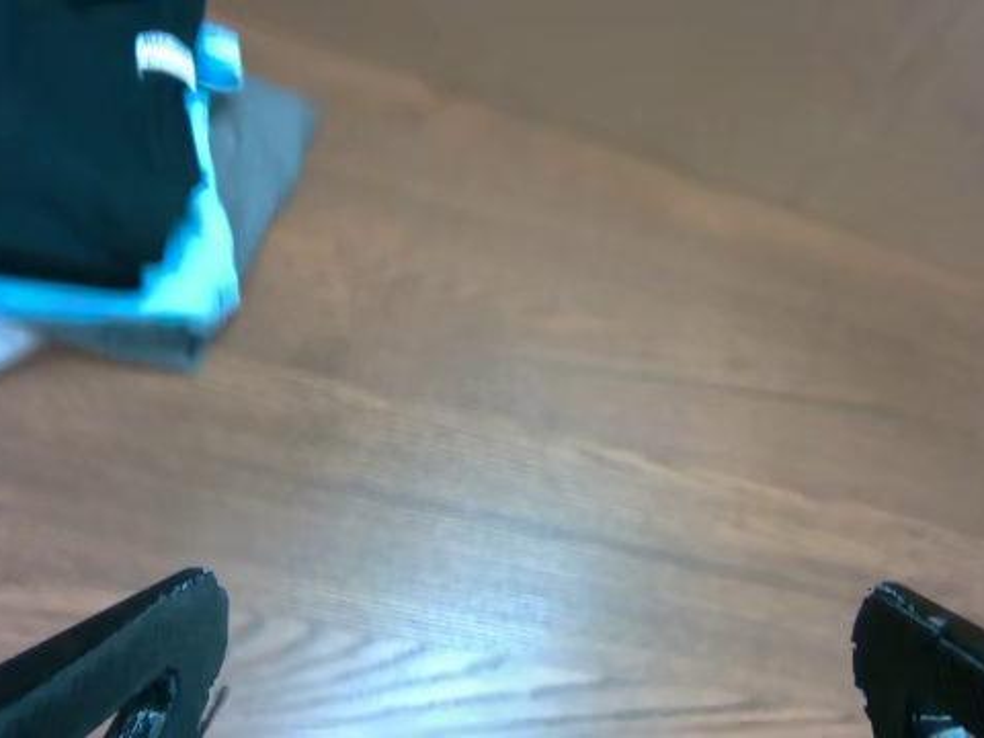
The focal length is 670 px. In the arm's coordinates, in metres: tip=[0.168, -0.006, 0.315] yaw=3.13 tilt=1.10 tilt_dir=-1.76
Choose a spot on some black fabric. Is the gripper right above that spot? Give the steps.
Black fabric: pixel (44, 173)
Spot straight below the gripper: below the image
Gap right in the image ~ -0.201 m
Gap up in the image ~ 0.244 m
Image right, in the arm's axes = (cos(yaw), sin(yaw)) = (cos(3.13), sin(3.13)) = (-1.000, 0.012)
Image up, in the arm's axes = (-sin(yaw), cos(yaw)) = (-0.012, -1.000)
Move = gap right * image right + gap up * image up = -0.201 * (-1.000, 0.012) + 0.244 * (-0.012, -1.000) = (0.198, -0.246) m
Goal = tip + move = (0.168, -0.006) + (0.198, -0.246) = (0.366, -0.252) m
Length of the move = sqrt(0.198**2 + (-0.246)**2) = 0.316 m
Lined up (within 0.02 m)? 0.316 >= 0.02, so no
